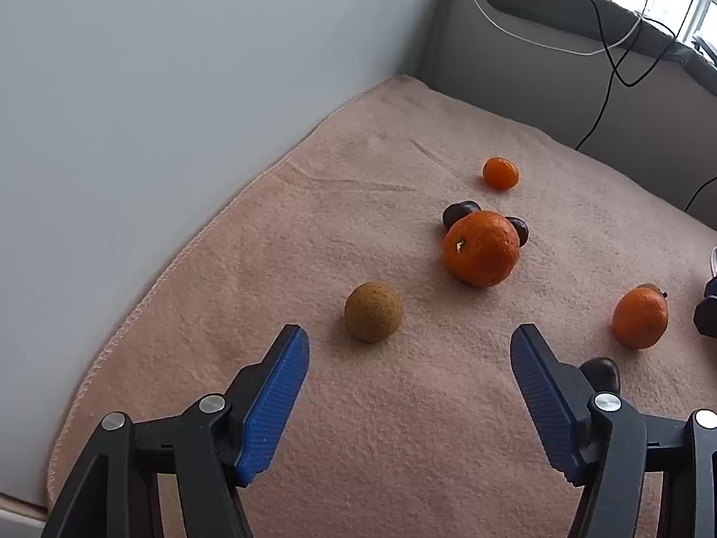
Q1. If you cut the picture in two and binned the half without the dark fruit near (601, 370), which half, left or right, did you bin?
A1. left

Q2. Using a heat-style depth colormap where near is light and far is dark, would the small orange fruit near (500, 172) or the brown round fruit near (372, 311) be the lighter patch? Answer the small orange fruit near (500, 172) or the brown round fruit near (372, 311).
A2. the brown round fruit

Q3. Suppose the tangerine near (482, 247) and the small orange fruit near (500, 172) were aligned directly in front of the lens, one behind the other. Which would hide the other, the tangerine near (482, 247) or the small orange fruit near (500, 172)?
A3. the tangerine

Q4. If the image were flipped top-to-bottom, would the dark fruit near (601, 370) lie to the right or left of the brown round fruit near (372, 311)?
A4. right

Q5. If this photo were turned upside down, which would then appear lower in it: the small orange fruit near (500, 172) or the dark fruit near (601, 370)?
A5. the small orange fruit

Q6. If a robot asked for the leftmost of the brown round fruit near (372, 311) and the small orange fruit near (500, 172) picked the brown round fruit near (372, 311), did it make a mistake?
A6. no

